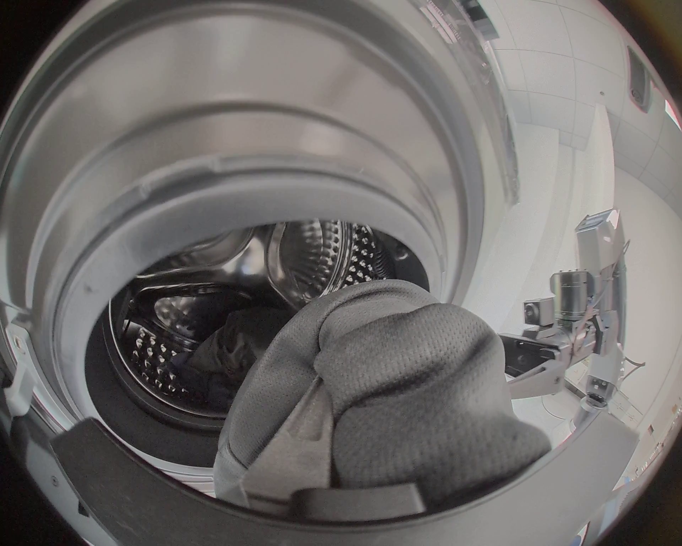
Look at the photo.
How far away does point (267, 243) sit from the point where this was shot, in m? 0.32 metres
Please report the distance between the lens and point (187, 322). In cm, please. 31 centimetres
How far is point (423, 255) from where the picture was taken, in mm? 107 millimetres
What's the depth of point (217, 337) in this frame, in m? 0.28 metres
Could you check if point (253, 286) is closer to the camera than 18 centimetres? no
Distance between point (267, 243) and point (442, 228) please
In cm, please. 29 centimetres
